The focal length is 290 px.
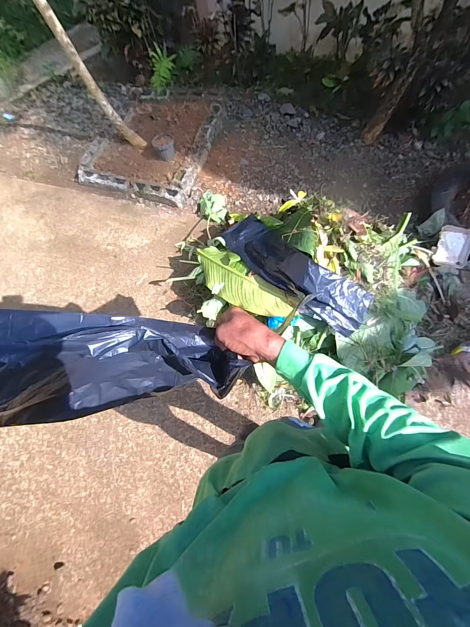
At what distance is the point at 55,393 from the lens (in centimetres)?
39.8

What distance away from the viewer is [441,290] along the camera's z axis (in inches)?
54.40

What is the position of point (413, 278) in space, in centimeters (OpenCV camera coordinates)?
(79.9, -15.7, 128.5)

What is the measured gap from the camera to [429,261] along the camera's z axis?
140.2 centimetres

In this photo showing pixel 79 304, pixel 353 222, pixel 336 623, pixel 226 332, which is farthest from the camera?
pixel 79 304

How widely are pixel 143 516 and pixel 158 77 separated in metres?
2.861

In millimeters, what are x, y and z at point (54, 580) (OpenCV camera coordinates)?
(-759, 1121, 1203)

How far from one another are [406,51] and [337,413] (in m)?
2.139

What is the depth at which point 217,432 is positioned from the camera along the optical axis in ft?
4.408

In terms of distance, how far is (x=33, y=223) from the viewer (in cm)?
198.9

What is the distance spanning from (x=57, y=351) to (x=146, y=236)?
158.5 centimetres

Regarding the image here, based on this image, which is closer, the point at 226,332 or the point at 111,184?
the point at 226,332

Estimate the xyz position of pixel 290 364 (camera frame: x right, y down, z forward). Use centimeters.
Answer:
(7.4, 6.8, 38.8)

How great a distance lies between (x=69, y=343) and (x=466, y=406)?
64.18 inches

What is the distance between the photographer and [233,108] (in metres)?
2.262

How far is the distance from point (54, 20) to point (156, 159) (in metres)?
0.776

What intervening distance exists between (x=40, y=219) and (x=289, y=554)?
240.9cm

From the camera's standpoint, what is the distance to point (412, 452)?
316mm

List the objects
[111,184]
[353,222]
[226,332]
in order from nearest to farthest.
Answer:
1. [226,332]
2. [353,222]
3. [111,184]

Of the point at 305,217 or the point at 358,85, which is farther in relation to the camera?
the point at 358,85

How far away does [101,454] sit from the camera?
1377mm

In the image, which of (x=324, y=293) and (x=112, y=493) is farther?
(x=112, y=493)

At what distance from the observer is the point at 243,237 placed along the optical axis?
4.521 ft
